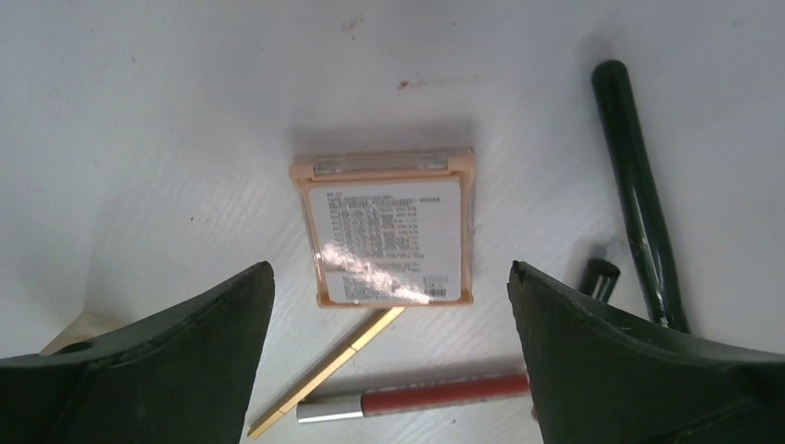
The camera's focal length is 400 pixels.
Horizontal side of the thin gold pencil near (x=324, y=375) where the fingertips appear: right
Going from the square tan compact near (x=384, y=227) to the thin gold pencil near (x=324, y=375) in camera left/right, up/down and forward/back terms: 34 millimetres to the left, 82 millimetres down and 60 millimetres forward.
